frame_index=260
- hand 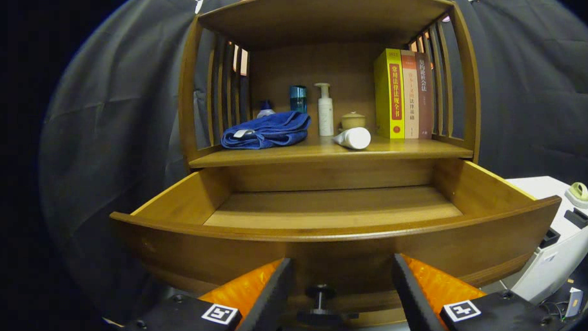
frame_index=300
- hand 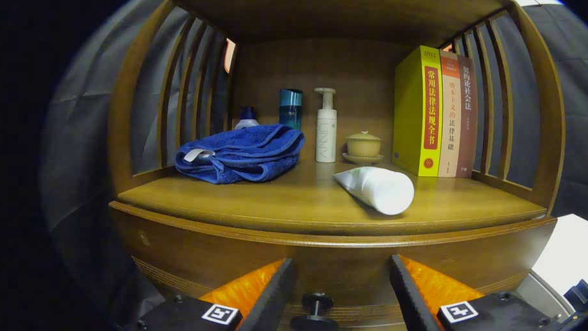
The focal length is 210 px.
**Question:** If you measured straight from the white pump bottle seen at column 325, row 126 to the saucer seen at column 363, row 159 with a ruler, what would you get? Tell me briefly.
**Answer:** ~0.119 metres

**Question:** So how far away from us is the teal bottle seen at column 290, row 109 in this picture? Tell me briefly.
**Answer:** That's 0.457 metres.

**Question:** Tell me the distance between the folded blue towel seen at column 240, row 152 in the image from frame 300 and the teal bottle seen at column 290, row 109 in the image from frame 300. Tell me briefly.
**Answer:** Best guess: 0.225 metres.

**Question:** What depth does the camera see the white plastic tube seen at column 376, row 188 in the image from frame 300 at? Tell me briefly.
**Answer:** Close to 0.155 metres.

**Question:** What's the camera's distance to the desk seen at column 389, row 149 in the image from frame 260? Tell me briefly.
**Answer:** 0.342 metres, roughly.

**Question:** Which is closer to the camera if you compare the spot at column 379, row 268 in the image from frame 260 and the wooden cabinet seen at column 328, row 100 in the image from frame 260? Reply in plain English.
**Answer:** The spot at column 379, row 268 in the image from frame 260.

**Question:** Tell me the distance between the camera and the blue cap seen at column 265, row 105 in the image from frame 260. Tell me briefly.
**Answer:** It's 0.670 metres away.

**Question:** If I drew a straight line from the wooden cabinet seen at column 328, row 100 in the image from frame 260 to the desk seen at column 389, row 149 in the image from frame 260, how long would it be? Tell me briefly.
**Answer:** 0.349 metres

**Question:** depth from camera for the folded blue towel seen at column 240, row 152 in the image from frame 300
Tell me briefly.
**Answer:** Roughly 0.280 metres from the viewpoint.

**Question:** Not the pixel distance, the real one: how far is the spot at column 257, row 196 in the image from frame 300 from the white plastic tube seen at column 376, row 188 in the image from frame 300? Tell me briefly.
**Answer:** About 0.125 metres.

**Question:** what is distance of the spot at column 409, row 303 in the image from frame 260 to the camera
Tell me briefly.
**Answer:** Roughly 0.074 metres from the viewpoint.

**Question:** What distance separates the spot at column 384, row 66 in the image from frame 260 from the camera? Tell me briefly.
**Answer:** Close to 0.462 metres.

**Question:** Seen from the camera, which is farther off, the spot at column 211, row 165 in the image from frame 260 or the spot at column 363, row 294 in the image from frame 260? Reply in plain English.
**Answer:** Farther: the spot at column 211, row 165 in the image from frame 260

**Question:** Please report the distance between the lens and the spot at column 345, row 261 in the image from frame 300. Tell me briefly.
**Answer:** Its depth is about 0.131 metres.

